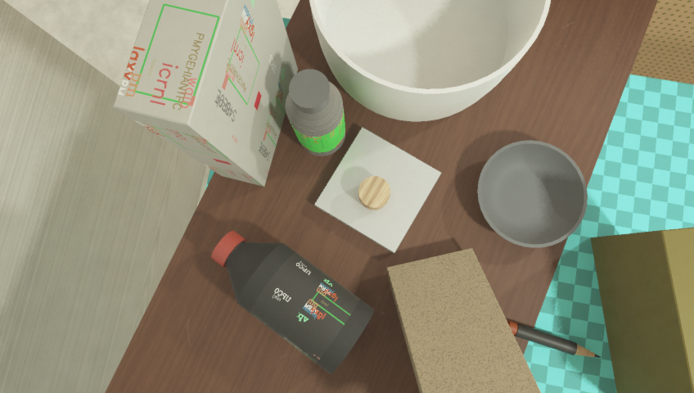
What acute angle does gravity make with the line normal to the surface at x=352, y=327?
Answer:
Approx. 24°
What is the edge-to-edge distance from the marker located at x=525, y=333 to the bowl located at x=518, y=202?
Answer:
Approx. 0.069 m
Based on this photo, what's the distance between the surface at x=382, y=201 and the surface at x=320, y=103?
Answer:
Approx. 0.113 m
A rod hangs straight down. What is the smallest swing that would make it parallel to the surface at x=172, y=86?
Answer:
Approx. 90°
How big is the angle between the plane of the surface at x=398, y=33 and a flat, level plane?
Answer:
Approx. 0°
